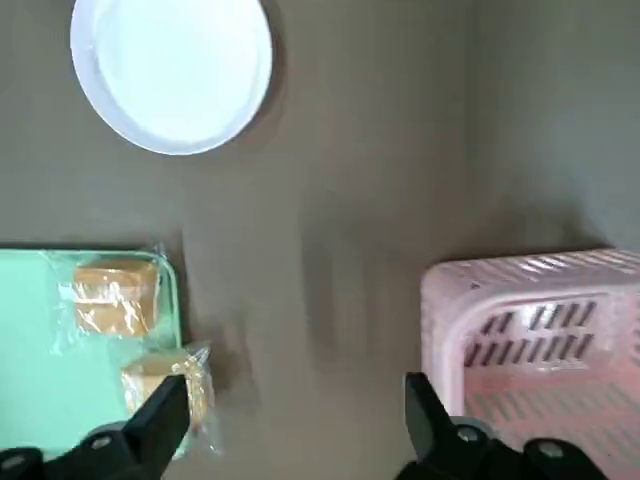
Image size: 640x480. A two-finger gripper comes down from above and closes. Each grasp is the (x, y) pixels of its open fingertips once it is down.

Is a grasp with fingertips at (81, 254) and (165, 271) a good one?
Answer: Yes

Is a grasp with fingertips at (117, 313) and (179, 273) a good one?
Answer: No

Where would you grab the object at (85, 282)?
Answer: [[135, 256], [159, 329]]

